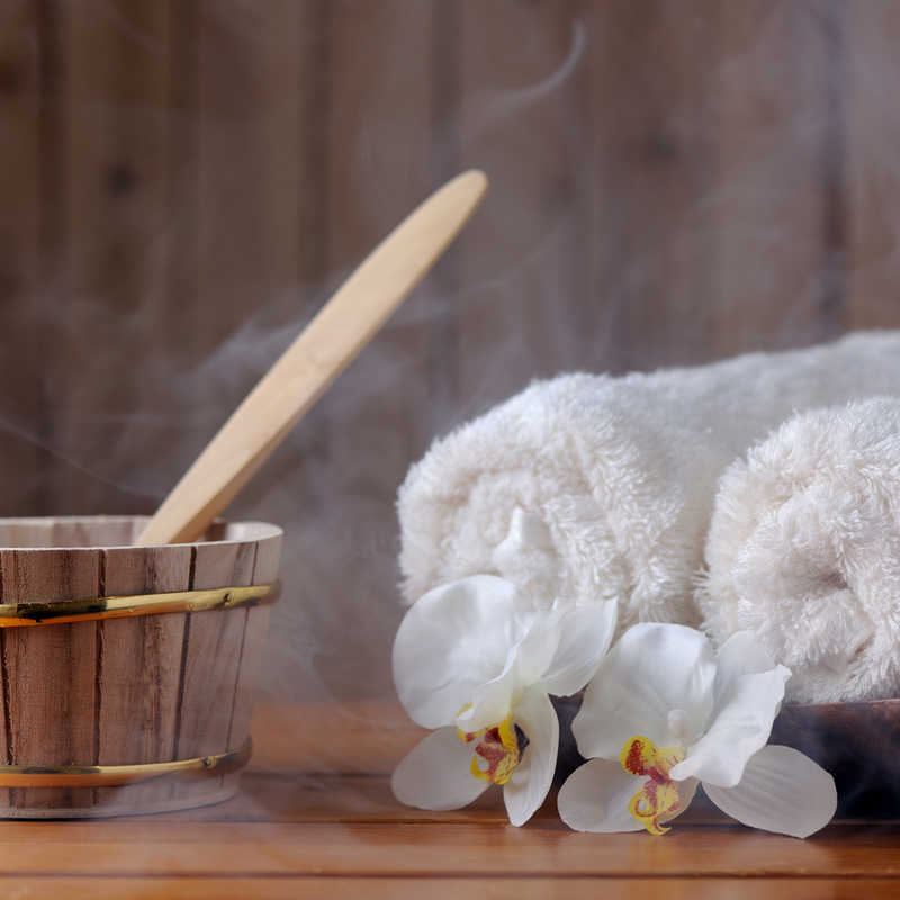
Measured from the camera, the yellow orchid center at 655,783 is 18 inches away.
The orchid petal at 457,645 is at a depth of 20 inches.
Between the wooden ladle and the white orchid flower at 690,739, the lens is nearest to the white orchid flower.
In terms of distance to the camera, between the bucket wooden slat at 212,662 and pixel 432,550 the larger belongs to pixel 432,550.
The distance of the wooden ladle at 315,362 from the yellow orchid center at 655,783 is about 8 inches.
